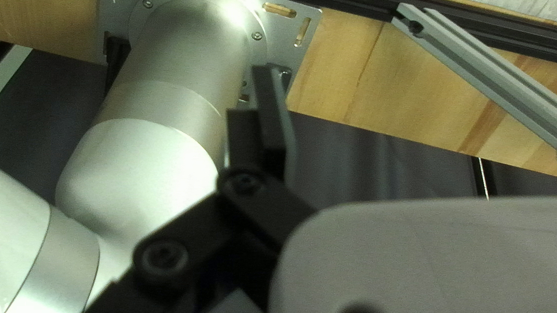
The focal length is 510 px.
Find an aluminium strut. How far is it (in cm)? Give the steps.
Position in the image: (483, 71)
Endpoints: (472, 86), (497, 53)
Size in the image = sqrt((497 - 472)^2 + (86 - 53)^2) = 41 px
Real size ≈ 2.8 cm
Distance from the camera = focal length * real size / size in the image = 510 * 2.8 / 41 = 34.8 cm
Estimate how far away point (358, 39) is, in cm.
42.8
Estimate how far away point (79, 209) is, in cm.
25.3
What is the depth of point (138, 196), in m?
0.291
